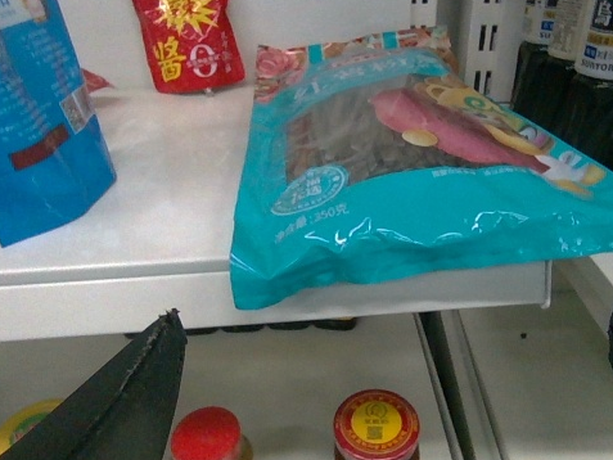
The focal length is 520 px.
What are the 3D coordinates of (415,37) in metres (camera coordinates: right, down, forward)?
(0.114, -0.200, 0.527)

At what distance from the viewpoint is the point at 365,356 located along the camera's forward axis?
24.81 inches

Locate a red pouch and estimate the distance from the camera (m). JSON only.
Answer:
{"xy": [181, 9], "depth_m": 0.502}

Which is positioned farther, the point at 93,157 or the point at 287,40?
the point at 287,40

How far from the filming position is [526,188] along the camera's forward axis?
241mm

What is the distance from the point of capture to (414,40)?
527 mm

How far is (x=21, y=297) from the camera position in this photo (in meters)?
0.281

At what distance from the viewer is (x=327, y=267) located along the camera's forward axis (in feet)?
0.781

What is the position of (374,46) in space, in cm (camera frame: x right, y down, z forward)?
(7.0, -18.8, 52.2)

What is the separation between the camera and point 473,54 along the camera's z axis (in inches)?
21.76

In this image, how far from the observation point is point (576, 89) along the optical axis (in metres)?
0.394

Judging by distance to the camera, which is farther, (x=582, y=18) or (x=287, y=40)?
(x=287, y=40)

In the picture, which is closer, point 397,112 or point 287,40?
point 397,112

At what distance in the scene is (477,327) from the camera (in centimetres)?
65.7

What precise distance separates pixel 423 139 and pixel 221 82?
12.02 inches

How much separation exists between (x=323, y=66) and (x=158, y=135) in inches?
6.28

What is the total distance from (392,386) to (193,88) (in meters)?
0.388

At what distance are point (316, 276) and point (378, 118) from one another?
0.126m
